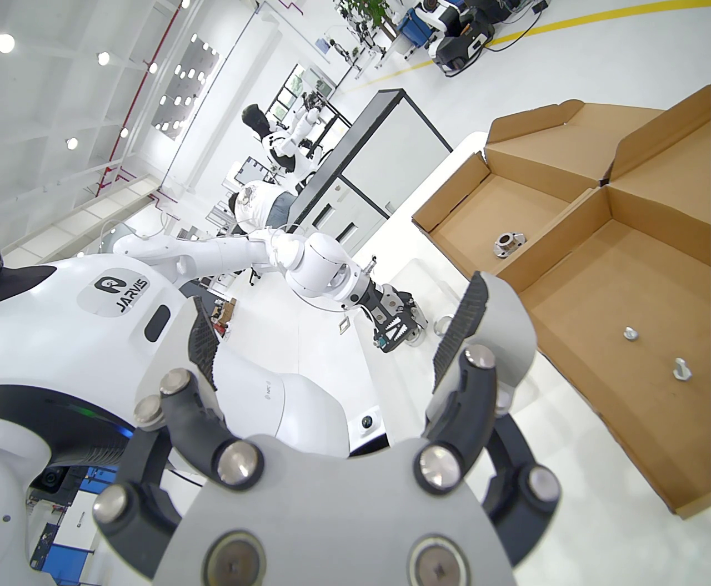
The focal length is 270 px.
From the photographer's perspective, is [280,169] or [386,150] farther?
[280,169]

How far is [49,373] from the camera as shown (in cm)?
26.0

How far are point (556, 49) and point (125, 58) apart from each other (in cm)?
558.8

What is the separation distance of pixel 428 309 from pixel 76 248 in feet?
18.958

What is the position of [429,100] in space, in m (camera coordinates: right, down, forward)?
(1.104, -2.298, 3.298)

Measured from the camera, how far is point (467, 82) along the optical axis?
8.913ft

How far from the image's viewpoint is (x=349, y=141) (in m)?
1.064

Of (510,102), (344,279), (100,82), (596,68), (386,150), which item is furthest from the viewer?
(100,82)

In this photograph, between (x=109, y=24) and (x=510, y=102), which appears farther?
(x=109, y=24)

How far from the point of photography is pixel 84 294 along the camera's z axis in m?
0.319

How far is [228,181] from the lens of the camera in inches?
195.59

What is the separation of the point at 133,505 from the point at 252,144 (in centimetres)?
561.4

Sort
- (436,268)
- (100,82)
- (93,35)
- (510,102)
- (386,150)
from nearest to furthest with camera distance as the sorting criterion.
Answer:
(436,268), (386,150), (510,102), (93,35), (100,82)

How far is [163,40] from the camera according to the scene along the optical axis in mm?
3951

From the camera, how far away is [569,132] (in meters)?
0.512

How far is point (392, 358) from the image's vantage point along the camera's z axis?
22.59 inches

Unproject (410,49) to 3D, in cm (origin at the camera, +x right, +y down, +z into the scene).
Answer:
(111.4, -374.9, 412.6)

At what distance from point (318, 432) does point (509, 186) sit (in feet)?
2.131

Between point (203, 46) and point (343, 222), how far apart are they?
512.2 cm

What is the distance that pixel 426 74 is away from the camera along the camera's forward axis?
3.809m

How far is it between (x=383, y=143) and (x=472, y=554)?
3.667 ft

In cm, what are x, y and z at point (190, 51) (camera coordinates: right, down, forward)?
(-245.3, -371.0, 410.3)

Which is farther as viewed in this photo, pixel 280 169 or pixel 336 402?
pixel 280 169
